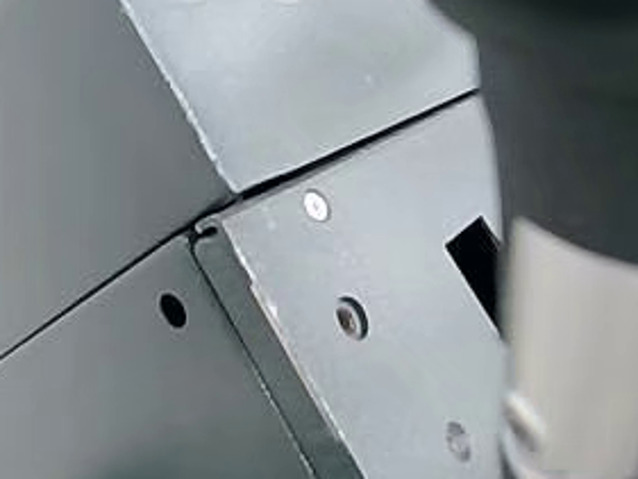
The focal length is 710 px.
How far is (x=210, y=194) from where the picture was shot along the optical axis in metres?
0.189

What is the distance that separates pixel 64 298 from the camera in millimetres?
233

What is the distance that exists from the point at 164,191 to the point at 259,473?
0.268ft

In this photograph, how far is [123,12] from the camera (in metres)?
0.193

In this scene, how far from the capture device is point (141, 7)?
7.72 inches

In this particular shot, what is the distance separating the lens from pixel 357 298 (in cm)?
20.9

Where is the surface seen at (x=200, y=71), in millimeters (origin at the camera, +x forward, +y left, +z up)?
(202, 35, 49)

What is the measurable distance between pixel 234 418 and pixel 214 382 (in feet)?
0.037

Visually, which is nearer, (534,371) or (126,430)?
(534,371)

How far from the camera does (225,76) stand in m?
0.209

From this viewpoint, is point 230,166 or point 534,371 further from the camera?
point 230,166

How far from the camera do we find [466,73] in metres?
0.350

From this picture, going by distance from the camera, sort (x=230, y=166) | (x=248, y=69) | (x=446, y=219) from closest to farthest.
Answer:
(x=230, y=166) → (x=248, y=69) → (x=446, y=219)

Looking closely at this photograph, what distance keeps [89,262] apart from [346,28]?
13.6cm

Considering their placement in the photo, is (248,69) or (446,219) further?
(446,219)

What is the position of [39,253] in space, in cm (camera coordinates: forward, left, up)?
(23.6, 9.7, -0.4)

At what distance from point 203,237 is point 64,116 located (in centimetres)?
6.7

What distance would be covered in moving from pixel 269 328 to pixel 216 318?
1.7 cm

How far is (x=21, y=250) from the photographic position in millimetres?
243

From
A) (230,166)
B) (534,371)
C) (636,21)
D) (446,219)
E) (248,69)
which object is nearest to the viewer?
(636,21)

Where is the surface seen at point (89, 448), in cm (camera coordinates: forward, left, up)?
(24.1, 7.9, -7.1)

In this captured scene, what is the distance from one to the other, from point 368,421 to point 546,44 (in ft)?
0.478

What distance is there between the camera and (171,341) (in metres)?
0.204
